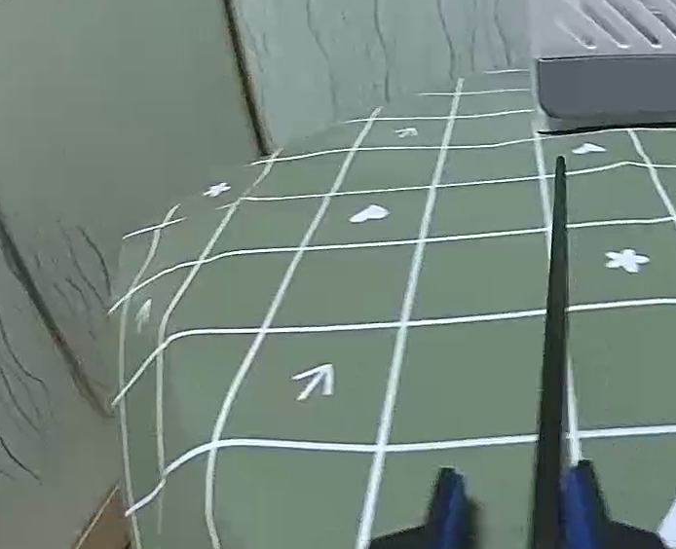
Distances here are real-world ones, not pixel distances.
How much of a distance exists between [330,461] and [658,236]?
13.9 cm

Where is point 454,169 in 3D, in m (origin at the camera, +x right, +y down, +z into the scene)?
(0.054, -0.050, 0.279)

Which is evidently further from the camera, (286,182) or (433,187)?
(286,182)

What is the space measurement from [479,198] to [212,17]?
2.281 ft

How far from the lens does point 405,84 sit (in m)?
0.76

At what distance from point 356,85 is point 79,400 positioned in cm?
53.0

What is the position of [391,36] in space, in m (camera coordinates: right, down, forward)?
(0.053, -0.308, 0.734)

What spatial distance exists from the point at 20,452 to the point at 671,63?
0.67 m

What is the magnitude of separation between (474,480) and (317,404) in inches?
2.08

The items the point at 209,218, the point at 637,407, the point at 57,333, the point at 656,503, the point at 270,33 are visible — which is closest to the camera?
the point at 656,503

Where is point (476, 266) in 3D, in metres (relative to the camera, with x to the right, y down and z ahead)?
(0.048, -0.003, 0.204)

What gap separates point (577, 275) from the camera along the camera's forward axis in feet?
0.60

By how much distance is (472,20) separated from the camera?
0.67 metres

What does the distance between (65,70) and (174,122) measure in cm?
19.1

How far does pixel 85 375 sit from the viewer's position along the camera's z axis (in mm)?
654

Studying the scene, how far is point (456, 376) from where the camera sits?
0.16 meters

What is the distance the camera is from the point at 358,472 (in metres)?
0.14

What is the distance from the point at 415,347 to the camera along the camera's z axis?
17.6 centimetres

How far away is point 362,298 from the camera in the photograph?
0.669 ft

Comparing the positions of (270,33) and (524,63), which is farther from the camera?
(270,33)

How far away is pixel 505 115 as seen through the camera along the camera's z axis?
33.5cm

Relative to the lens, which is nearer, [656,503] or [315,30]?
[656,503]

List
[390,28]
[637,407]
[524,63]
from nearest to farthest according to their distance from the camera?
[637,407], [524,63], [390,28]
